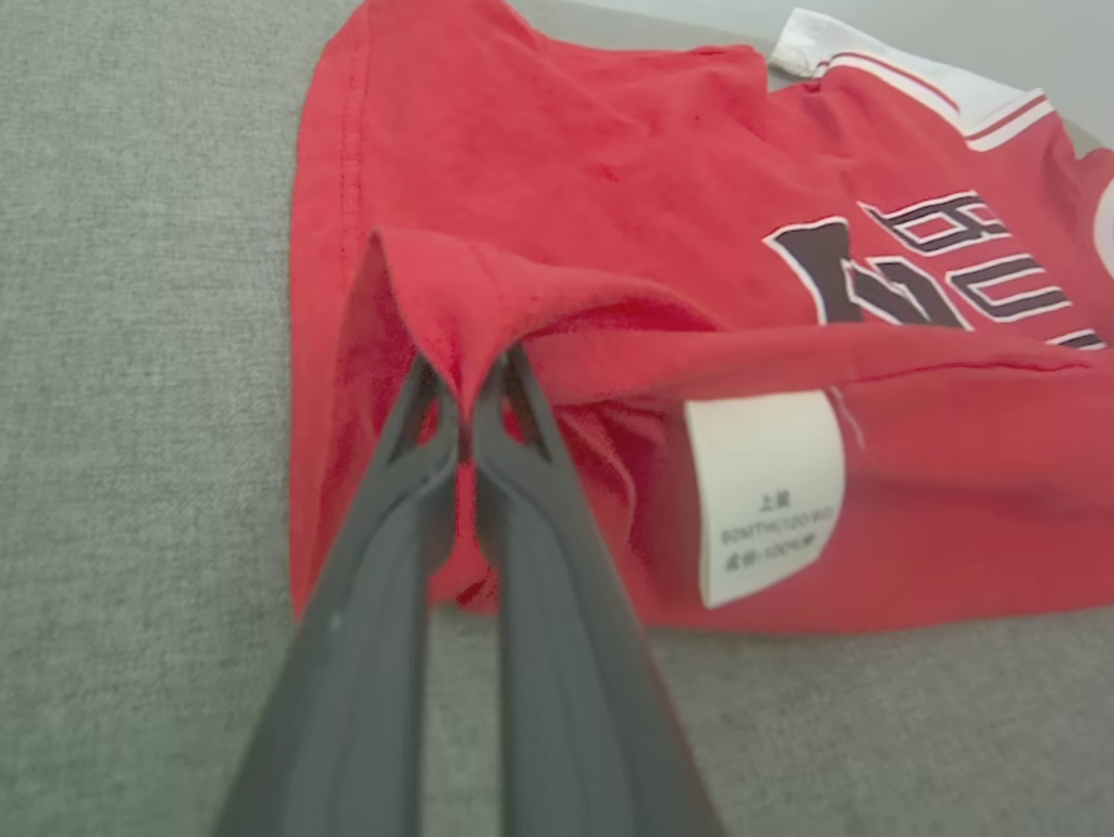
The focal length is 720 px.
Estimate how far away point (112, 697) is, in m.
0.11
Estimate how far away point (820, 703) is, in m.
0.15
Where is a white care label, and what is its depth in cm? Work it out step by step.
Location: (767, 494)
Edges: (761, 398), (778, 581)
Apparent size = sqrt((778 - 761)^2 + (581 - 398)^2) = 184 px
Actual size ≈ 3.2 cm
Depth = focal length * actual size / apparent size = 720 * 3.2 / 184 = 12.5 cm
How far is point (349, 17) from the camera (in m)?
0.26
